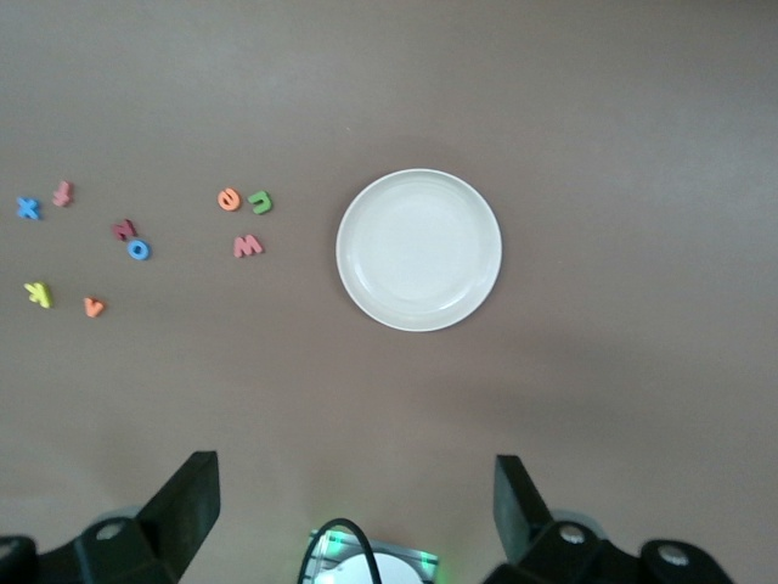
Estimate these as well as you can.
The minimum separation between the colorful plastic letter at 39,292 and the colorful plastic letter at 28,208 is 82 mm.
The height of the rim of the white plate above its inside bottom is 17 mm.
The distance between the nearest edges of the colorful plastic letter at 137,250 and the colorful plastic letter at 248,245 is 112 mm.
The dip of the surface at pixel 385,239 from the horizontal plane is 2°.
